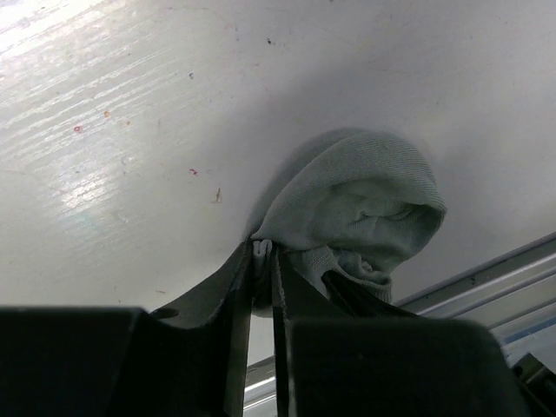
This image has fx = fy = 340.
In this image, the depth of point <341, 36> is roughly 12.1 centimeters.
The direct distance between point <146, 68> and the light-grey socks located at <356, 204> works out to 9.7 centimeters.
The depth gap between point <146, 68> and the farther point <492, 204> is 5.7 centimeters.
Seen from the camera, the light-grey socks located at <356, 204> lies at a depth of 14.8 centimeters.
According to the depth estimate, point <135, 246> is 15.0 centimeters from the camera.
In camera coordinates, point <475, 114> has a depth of 14.5 centimeters.
